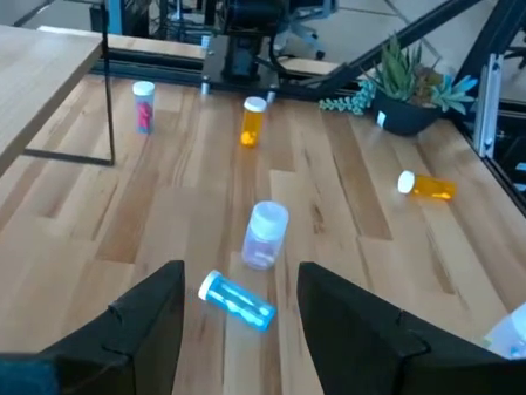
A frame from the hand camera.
Would a camera move just long enough to touch the white cap at (x=255, y=104) be too short to touch the bottle at (x=219, y=291)?
no
Pulled directly away from the camera, would the bottle at (x=219, y=291) lead the way ahead of the white cap at (x=255, y=104)?
no
